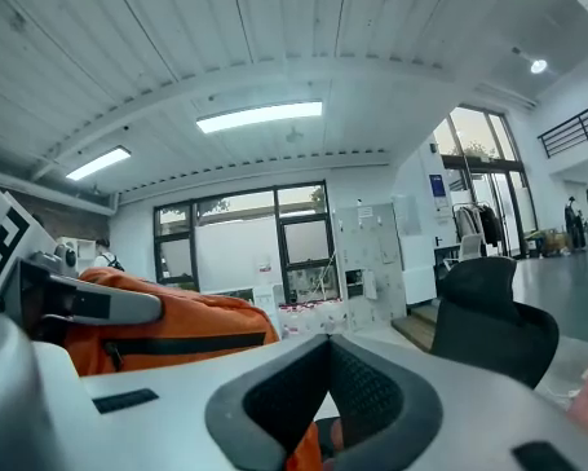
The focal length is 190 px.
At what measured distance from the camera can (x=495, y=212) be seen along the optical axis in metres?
3.106

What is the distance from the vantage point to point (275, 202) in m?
3.680

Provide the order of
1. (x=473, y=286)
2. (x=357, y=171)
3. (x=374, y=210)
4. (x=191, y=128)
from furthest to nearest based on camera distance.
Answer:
(x=357, y=171) → (x=374, y=210) → (x=191, y=128) → (x=473, y=286)

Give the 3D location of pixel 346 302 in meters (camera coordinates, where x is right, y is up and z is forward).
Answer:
(0.752, -0.974, 2.669)

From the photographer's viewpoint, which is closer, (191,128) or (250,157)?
(191,128)

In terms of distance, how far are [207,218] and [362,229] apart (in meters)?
2.921

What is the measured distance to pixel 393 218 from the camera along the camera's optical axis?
2.701 metres

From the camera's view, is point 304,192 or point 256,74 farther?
point 304,192

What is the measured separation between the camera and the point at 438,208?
119.93 inches

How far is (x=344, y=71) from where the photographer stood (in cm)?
138.7

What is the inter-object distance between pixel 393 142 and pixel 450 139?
216.8 centimetres

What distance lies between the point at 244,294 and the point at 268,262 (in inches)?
38.86

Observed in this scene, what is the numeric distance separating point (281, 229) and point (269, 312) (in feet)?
4.875

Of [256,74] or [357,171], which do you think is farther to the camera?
[357,171]

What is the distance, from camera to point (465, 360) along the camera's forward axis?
423mm

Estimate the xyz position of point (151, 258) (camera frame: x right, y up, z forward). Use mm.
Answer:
(-3009, -456, 3768)

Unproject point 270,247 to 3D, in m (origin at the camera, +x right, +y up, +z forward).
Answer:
(-0.427, -0.222, 3.582)

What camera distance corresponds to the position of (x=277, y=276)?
350.0cm

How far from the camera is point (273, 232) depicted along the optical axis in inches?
142.22

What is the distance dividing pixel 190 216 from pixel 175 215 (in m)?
0.396

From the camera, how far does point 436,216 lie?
9.970ft

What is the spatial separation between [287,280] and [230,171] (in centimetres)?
220.6

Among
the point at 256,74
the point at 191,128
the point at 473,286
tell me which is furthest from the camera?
the point at 191,128
